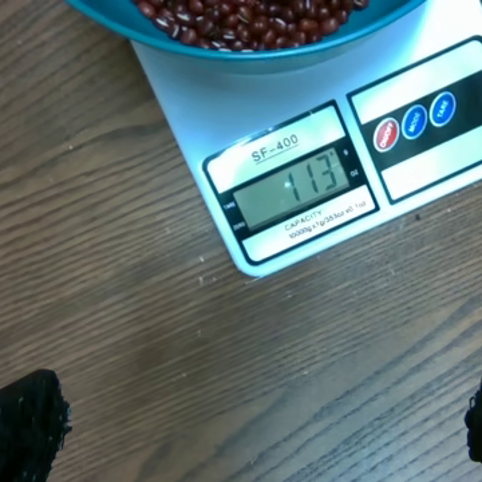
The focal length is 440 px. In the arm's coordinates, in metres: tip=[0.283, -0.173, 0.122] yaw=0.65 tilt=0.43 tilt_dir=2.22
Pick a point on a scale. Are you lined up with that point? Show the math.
Scale: at (324, 146)
Going straight down, the gripper lands at: (276, 301)
Error right in the picture ≈ 0.022 m
Error up in the picture ≈ 0.075 m
Picture right, in the arm's axes = (cos(yaw), sin(yaw)) = (cos(0.65), sin(0.65)) = (0.796, 0.605)
Picture up, in the arm's axes = (-sin(yaw), cos(yaw)) = (-0.605, 0.796)
Move = error right × picture right + error up × picture up = 0.022 × (0.796, 0.605) + 0.075 × (-0.605, 0.796) = (-0.028, 0.073) m
Goal = tip + move = (0.283, -0.173) + (-0.028, 0.073) = (0.255, -0.100) m
Distance to move = √((-0.028)² + 0.073²) = 0.078 m
Lined up (within 0.02 m)? 0.078 ≥ 0.02, so no
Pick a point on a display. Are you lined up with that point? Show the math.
Display: at (292, 188)
Going straight down, the gripper lands at: (276, 301)
Error right in the picture ≈ 0.007 m
Error up in the picture ≈ 0.056 m
Picture right, in the arm's axes = (cos(yaw), sin(yaw)) = (cos(0.65), sin(0.65)) = (0.796, 0.605)
Picture up, in the arm's axes = (-sin(yaw), cos(yaw)) = (-0.605, 0.796)
Move = error right × picture right + error up × picture up = 0.007 × (0.796, 0.605) + 0.056 × (-0.605, 0.796) = (-0.028, 0.049) m
Goal = tip + move = (0.283, -0.173) + (-0.028, 0.049) = (0.255, -0.124) m
Distance to move = √((-0.028)² + 0.049²) = 0.056 m
Lined up (within 0.02 m)? 0.056 ≥ 0.02, so no
